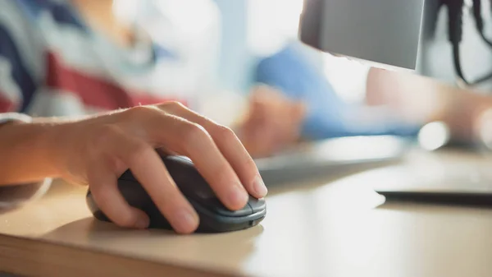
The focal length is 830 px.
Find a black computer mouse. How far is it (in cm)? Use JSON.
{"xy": [194, 196], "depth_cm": 46.3}
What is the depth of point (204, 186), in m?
0.47
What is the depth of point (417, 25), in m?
0.61
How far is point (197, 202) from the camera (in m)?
0.46
